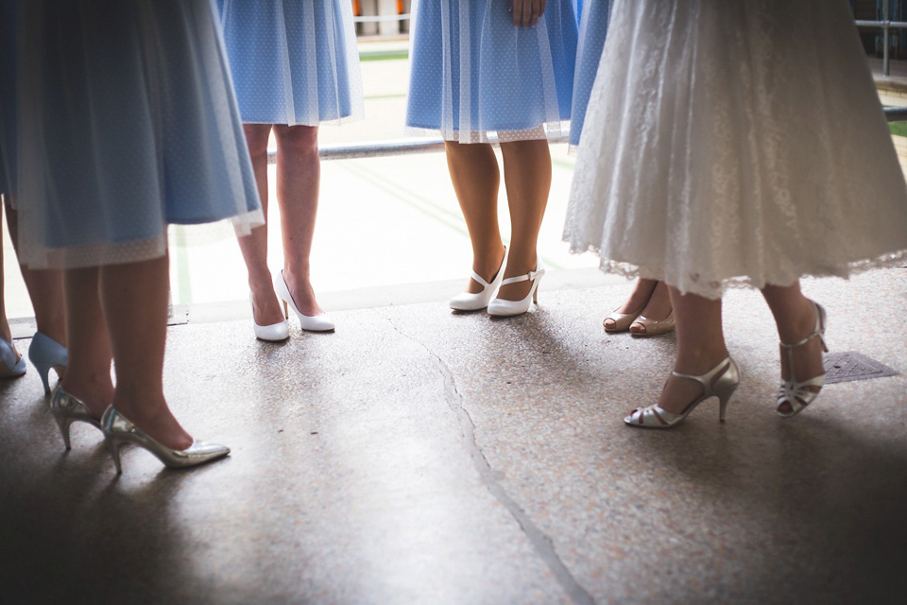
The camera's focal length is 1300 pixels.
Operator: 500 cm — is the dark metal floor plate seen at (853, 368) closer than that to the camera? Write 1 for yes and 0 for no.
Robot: 1
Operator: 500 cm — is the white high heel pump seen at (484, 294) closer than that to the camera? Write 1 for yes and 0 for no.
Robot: 1
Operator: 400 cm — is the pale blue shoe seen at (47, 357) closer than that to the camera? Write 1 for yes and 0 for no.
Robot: 1
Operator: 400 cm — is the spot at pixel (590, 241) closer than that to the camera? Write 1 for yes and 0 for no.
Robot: 1
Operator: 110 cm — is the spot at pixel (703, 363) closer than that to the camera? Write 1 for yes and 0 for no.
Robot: 0
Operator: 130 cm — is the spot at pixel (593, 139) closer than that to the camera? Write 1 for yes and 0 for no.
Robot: 0
